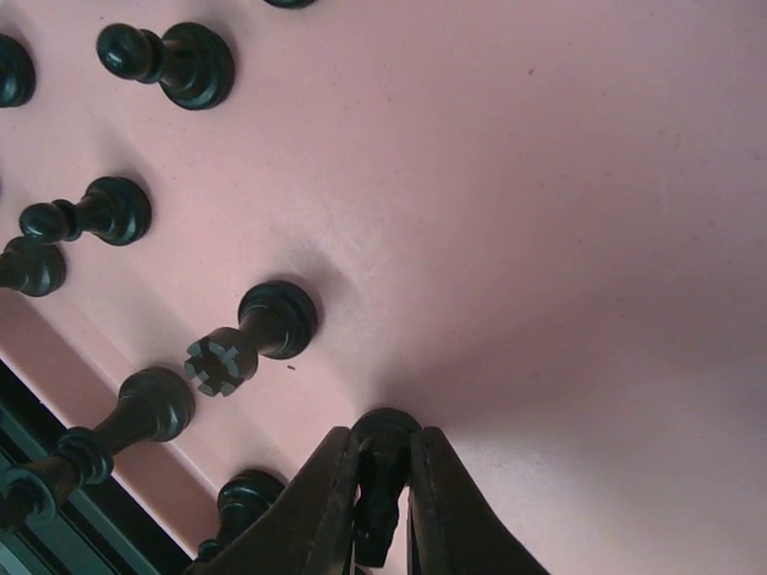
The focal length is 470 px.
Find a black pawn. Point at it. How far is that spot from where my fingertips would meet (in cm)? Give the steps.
Where the fingertips would meet: at (389, 453), depth ≈ 9.5 cm
Black pawn: at (189, 60), depth ≈ 8.5 cm
Ahead = object depth - fingertip depth = 8.5 - 9.5 = -1.0 cm
Right of the fingertips ≈ -3.7 cm
Down from the fingertips ≈ -7.5 cm
Distance = √(ahead² + right² + down²) = √((-1.0)² + (-3.7)² + (-7.5)²) = 8.4 cm
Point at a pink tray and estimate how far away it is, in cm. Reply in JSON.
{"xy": [512, 192], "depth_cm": 8.4}
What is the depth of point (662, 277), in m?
0.081
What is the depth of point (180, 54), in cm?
8.4
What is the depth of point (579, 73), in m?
0.076
